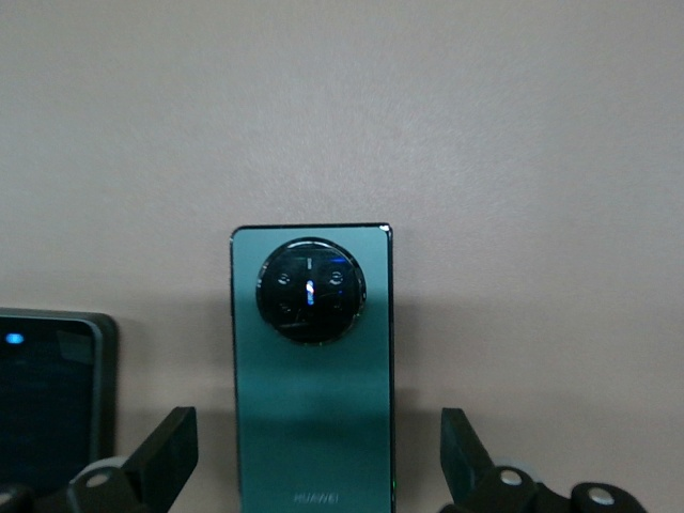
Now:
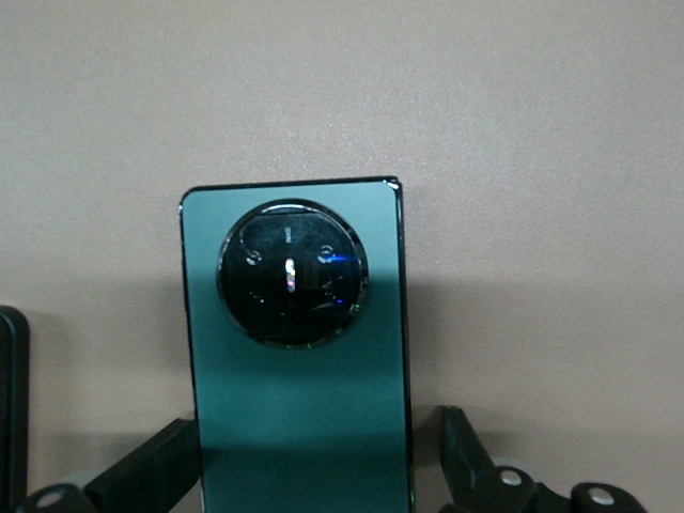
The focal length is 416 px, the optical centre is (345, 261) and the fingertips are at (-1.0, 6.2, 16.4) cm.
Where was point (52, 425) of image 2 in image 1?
[135, 404]
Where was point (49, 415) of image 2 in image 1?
[133, 396]
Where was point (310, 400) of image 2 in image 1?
[320, 384]
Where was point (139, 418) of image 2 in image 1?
[199, 399]
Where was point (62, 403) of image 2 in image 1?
[142, 387]
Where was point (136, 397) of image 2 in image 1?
[196, 383]
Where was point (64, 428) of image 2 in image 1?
[143, 406]
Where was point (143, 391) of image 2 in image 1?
[201, 379]
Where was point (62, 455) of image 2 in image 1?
[141, 428]
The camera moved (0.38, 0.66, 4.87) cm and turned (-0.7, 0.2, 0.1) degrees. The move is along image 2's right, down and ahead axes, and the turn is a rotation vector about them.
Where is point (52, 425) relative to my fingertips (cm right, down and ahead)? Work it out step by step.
Match in image 1: (135, 404)
Lens distortion: small
Without the rotation = (135, 404) rotated by (0.7, -0.2, -0.1) degrees = (134, 399)
Shift in x = 134 − 52 = 82 px
Pixels from centre = 134 − 345 = -211 px
Depth = (focal length × move right − pixels from centre × move ahead) ÷ shift = (416 × 0.38 − (-211) × 4.87) ÷ 82 = (158.08 − (-1027.57)) ÷ 82 = 1185.65 ÷ 82 = 14.5 cm
Right of the camera = (x − centre x) × depth ÷ focal length = (52 − 345) × 14.5 ÷ 416 = -10.2 cm
Down from the camera = (y − centre y) × depth ÷ focal length = (425 − 261) × 14.5 ÷ 416 = 5.7 cm
Offset = (right, down, depth) − fingertips = (-10.2, 5.7, 14.5) − (-1.0, 6.2, 16.4) = (-9.2, -0.5, -1.9) cm
If I closed now, would that point be between the fingertips? no
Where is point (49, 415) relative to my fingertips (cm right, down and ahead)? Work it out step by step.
Match in image 1: (133, 396)
Lens distortion: small
Without the rotation = (133, 396) rotated by (0.7, -0.2, -0.1) degrees = (132, 391)
Shift in x = 132 − 49 = 83 px
Pixels from centre = 132 − 345 = -213 px
Depth = (focal length × move right − pixels from centre × move ahead) ÷ shift = (416 × 0.38 − (-213) × 4.87) ÷ 83 = (158.08 − (-1037.31)) ÷ 83 = 1195.39 ÷ 83 = 14.4 cm
Right of the camera = (x − centre x) × depth ÷ focal length = (49 − 345) × 14.4 ÷ 416 = -10.2 cm
Down from the camera = (y − centre y) × depth ÷ focal length = (415 − 261) × 14.4 ÷ 416 = 5.3 cm
Offset = (right, down, depth) − fingertips = (-10.2, 5.3, 14.4) − (-1.0, 6.2, 16.4) = (-9.2, -0.9, -2.0) cm
If I closed now, would that point be between the fingertips? no
